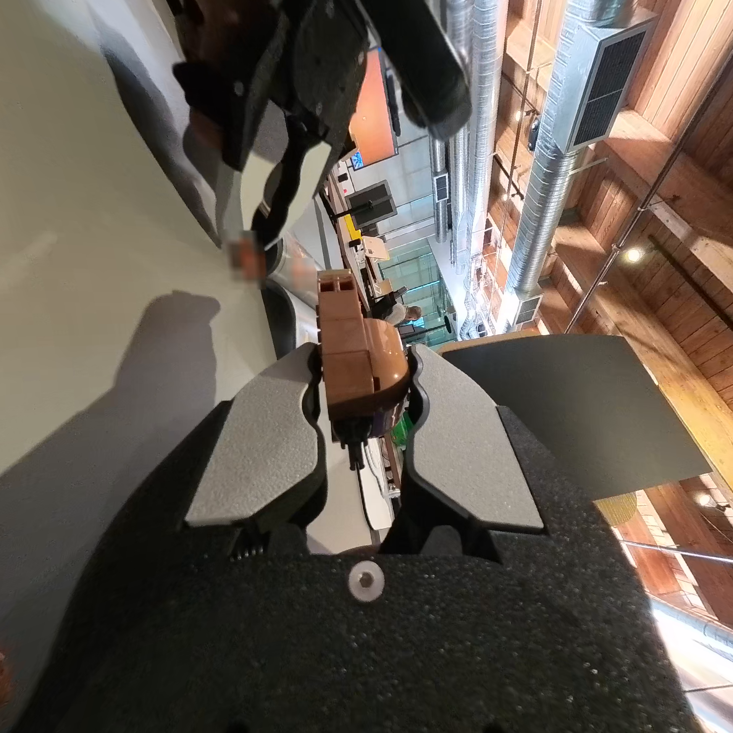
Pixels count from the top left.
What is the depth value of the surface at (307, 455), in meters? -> 0.076 m.
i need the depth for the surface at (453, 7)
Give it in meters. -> 3.651 m.
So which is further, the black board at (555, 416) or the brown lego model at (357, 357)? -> The black board.
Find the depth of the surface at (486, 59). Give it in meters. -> 3.625 m.
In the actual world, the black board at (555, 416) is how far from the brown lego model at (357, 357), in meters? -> 0.530 m.
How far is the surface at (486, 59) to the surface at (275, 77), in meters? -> 5.118 m.
